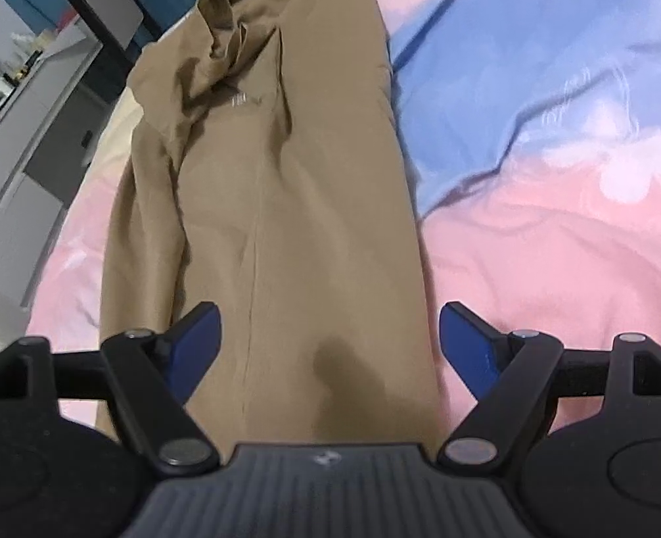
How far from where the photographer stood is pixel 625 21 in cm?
20.4

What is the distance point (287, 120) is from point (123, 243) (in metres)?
0.17

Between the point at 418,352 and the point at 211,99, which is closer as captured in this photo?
the point at 418,352

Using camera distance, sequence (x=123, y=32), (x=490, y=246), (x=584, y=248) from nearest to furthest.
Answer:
(x=584, y=248) < (x=490, y=246) < (x=123, y=32)

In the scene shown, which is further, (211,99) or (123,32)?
(123,32)

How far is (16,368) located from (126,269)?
1.026 feet

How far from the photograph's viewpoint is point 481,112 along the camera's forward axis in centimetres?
24.6

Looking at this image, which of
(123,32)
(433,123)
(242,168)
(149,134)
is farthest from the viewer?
(123,32)

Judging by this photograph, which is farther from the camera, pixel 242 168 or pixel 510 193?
pixel 242 168

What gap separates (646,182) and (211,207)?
27.4 centimetres

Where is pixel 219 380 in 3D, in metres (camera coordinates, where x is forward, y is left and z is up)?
(0.252, 0.058, -0.060)

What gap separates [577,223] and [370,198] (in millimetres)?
107

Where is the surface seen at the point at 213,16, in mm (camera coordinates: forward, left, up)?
(407, 112, 236)

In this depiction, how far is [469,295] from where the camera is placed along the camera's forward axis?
202 millimetres

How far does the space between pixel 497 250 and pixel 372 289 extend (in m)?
0.06

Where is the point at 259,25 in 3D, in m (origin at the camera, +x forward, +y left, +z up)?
(0.389, 0.063, 0.212)

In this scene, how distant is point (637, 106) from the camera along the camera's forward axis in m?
0.19

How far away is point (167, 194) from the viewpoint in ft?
1.25

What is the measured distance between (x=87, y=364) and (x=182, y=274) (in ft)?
0.81

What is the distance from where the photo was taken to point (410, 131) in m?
0.27

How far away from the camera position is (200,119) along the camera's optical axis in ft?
1.39

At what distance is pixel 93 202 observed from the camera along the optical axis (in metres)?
0.50

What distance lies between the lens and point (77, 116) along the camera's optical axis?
173.5 centimetres
